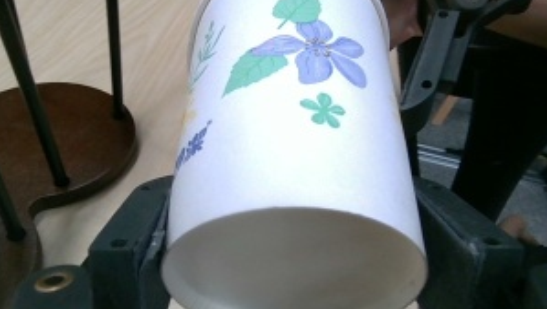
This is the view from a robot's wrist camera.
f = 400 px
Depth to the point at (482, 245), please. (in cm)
6.3 centimetres.
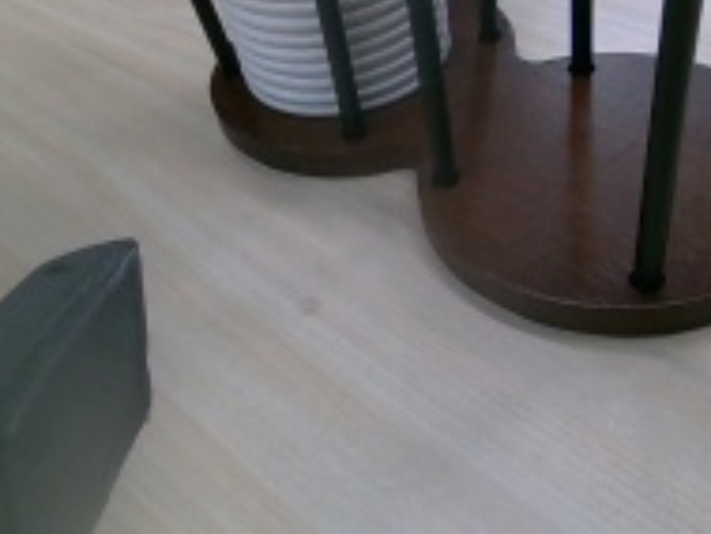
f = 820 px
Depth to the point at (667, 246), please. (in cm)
19.8 centimetres.
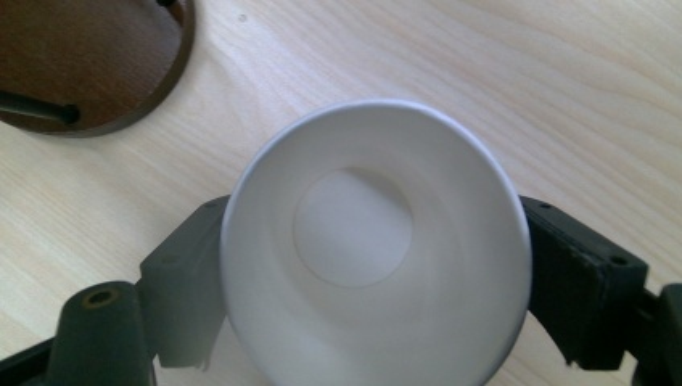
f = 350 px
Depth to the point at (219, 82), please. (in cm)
15.7 centimetres.
